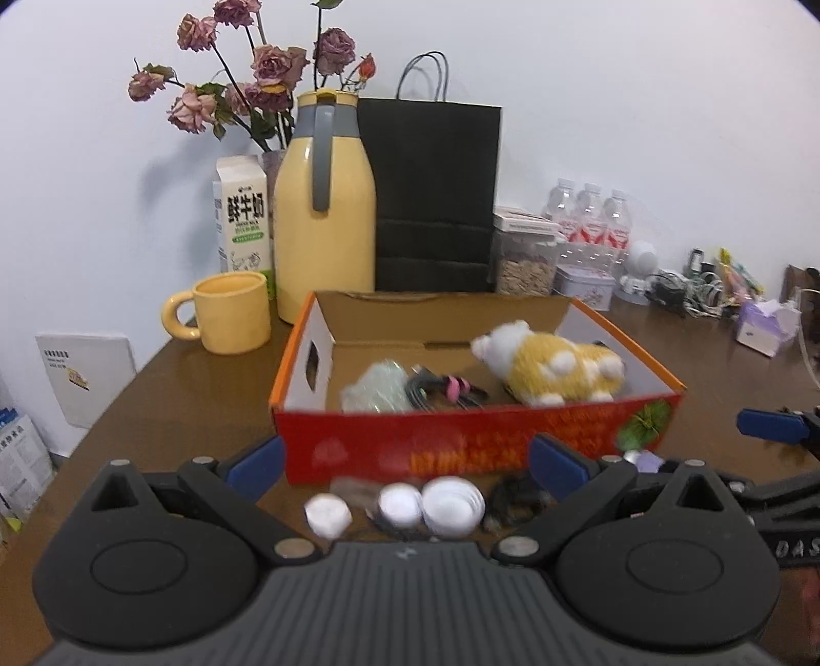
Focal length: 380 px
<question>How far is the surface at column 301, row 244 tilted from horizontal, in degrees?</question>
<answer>About 90°</answer>
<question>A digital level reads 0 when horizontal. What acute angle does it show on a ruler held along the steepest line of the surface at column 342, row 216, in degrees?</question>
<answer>About 88°</answer>
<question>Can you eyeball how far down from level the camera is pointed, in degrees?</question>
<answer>About 25°</answer>
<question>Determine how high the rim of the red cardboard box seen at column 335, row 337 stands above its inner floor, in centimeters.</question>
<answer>About 7.1 cm</answer>
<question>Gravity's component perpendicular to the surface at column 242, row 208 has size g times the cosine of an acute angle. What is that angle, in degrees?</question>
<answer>About 88°</answer>
